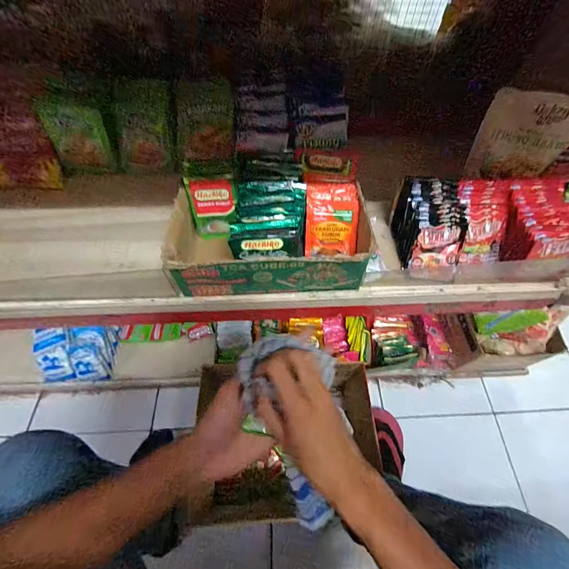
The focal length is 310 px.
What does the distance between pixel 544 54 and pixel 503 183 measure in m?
0.249

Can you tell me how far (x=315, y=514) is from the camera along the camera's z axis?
0.384m

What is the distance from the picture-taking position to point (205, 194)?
434mm

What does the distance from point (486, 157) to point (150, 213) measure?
53.7 cm

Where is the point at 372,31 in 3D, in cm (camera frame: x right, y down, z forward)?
(15.1, -43.1, 50.1)

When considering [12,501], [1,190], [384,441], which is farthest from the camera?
[384,441]

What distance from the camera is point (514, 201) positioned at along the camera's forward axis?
427 millimetres

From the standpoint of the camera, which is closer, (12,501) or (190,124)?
(12,501)

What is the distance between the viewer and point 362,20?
492mm

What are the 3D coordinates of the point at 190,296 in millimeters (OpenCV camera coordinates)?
(-129, 16, 440)

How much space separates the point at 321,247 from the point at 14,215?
1.531 ft

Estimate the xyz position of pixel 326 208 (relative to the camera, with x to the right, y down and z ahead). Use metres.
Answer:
(0.060, -0.106, 0.426)

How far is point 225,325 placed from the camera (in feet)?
2.533

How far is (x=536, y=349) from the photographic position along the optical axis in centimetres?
68.3

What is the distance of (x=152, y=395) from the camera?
84.5cm

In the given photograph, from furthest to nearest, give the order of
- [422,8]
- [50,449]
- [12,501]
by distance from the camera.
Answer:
1. [422,8]
2. [50,449]
3. [12,501]

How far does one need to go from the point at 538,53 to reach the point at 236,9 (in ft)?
1.628

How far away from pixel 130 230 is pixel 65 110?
199 mm

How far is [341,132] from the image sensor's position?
0.533 m

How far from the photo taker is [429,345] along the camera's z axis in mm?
762

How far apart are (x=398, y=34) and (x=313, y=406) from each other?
606 mm

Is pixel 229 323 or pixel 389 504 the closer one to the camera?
pixel 389 504
